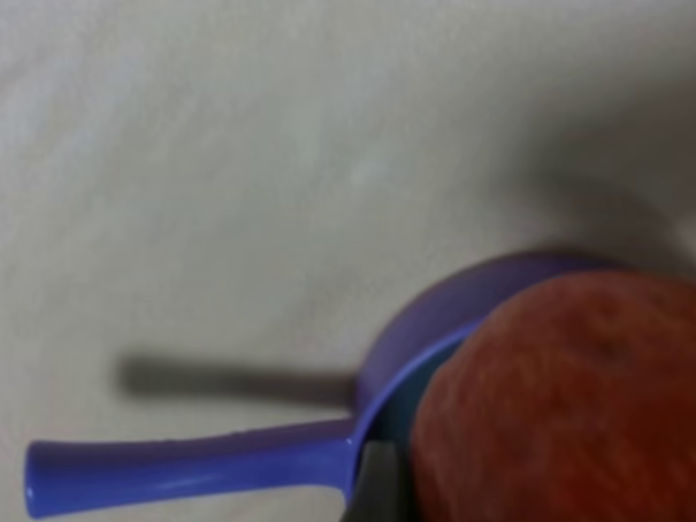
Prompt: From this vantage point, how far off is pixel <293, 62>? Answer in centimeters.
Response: I'd estimate 20.7 cm.

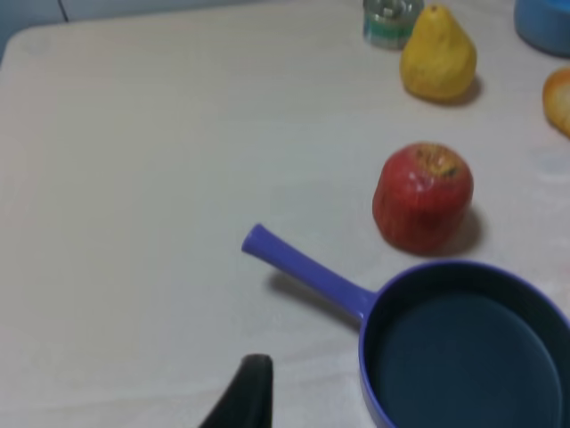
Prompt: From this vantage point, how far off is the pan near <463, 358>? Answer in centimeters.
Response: I'd estimate 37.1 cm.

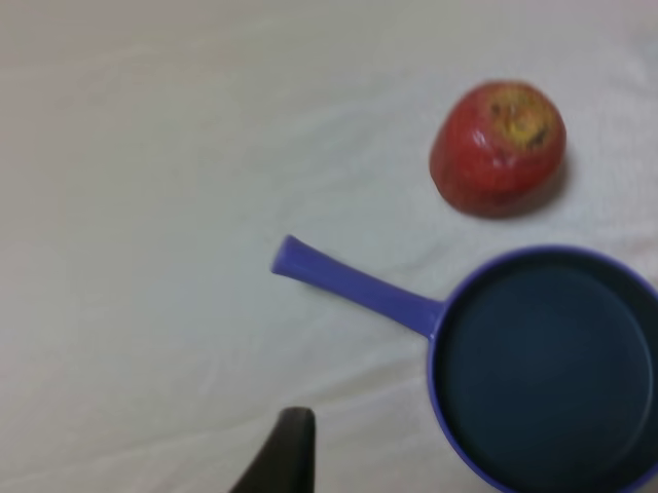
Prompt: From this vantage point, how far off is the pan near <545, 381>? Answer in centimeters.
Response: I'd estimate 37.3 cm.

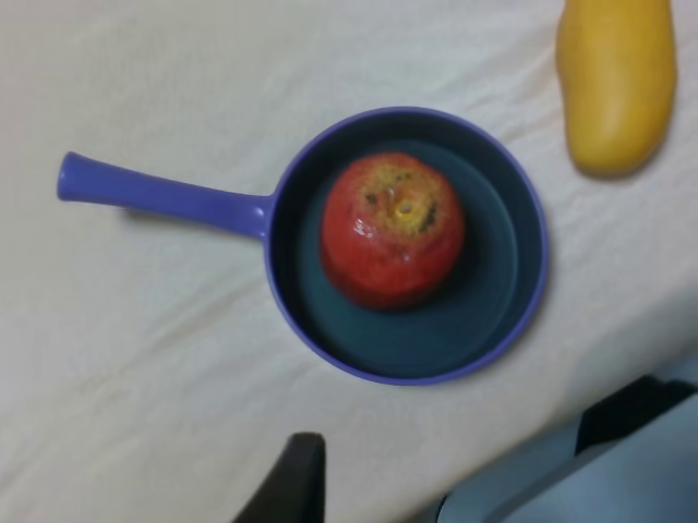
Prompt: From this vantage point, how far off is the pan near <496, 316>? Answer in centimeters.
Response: I'd estimate 35.2 cm.

